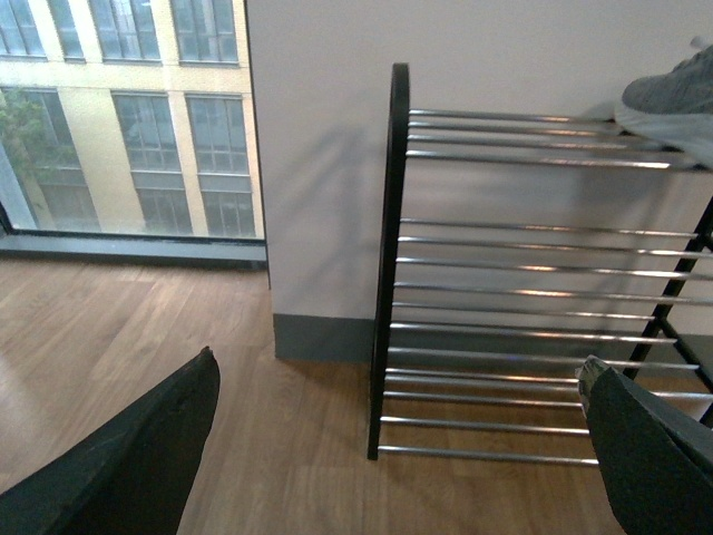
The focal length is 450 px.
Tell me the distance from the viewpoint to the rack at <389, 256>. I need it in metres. 0.465 metres
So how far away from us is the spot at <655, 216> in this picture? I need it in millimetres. 608 millimetres
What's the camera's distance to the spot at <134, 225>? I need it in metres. 1.287 metres
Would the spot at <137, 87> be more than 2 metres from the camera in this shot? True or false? False
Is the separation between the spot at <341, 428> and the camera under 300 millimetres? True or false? False
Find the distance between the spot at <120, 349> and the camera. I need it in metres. 0.867 metres
